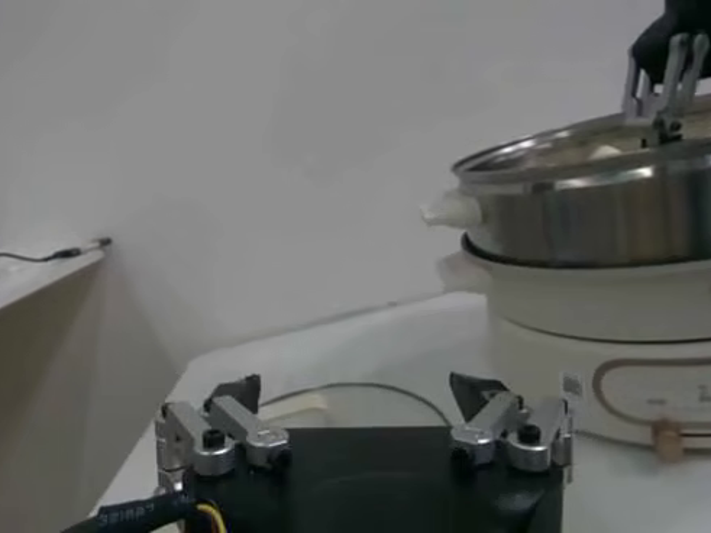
What's the range from the camera to the steamer seen at (633, 203) in cm? Round it. -> ~30 cm
What distance is pixel (74, 385) from the camera at in cm? Round it. -> ~80 cm
Say the depth of pixel (16, 197). [cm] Round it. -> ~72 cm
